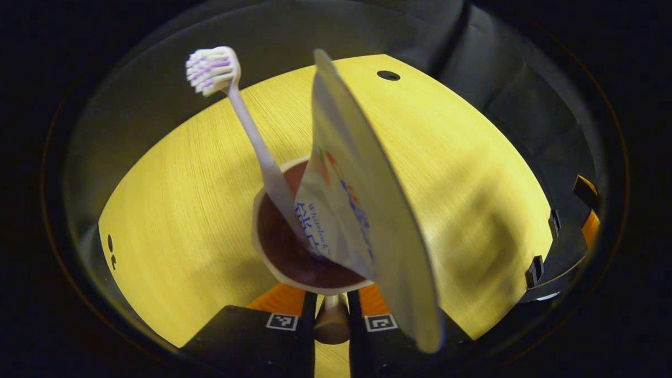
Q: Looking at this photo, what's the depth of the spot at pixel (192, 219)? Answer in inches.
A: 7.2 in
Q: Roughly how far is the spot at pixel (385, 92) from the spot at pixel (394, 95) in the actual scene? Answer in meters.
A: 0.019 m
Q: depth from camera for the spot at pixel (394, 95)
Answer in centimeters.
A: 28.0 cm
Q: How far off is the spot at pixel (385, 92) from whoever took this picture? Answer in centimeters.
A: 28.1 cm
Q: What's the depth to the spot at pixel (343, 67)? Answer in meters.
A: 0.307 m
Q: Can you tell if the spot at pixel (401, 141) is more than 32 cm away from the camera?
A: no
